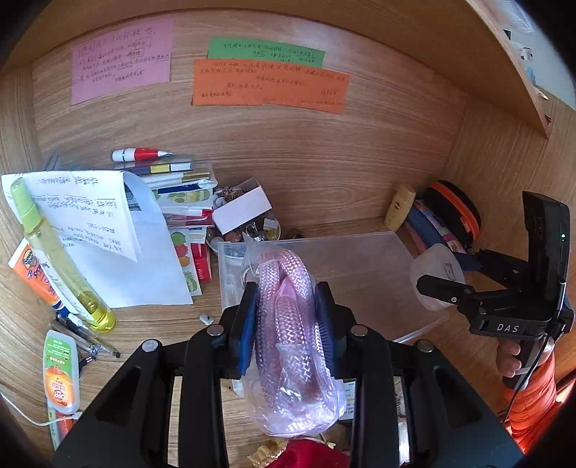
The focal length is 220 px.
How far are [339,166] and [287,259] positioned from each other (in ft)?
0.894

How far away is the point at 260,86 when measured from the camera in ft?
0.759

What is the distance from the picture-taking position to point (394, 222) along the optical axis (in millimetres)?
423

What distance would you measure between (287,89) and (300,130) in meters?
0.065

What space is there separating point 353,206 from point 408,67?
290mm

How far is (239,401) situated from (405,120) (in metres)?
0.480

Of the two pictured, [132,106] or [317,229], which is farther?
[317,229]

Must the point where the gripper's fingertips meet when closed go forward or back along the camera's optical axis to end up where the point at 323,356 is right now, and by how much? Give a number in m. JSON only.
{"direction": "back", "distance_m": 0.042}

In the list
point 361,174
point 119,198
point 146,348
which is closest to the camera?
point 146,348

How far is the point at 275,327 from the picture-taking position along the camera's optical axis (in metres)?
0.095

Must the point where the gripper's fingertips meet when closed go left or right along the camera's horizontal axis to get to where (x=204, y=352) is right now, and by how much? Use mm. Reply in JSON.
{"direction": "left", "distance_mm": 29}

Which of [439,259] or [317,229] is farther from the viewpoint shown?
[317,229]

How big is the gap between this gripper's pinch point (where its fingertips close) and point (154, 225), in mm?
128

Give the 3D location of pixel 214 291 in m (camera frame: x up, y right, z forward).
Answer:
(-0.079, -0.101, 0.281)

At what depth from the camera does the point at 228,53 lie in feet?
0.619

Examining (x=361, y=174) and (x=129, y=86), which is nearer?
(x=129, y=86)

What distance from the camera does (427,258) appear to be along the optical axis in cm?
17.4

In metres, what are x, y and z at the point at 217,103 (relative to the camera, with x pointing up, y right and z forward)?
(0.160, -0.088, 0.230)

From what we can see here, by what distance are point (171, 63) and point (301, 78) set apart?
0.166 meters

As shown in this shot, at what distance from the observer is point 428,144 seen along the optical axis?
0.368 meters

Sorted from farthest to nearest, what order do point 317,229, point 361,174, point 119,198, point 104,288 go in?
point 317,229, point 361,174, point 104,288, point 119,198

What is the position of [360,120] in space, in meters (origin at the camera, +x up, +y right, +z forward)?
(0.176, 0.112, 0.301)

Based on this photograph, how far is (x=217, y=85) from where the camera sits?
0.704ft

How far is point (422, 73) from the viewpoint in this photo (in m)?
0.256

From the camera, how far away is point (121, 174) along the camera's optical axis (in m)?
0.093

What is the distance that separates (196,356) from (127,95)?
29.0cm

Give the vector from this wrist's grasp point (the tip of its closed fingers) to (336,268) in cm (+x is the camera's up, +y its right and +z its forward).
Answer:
(-2.1, 7.5, 20.6)
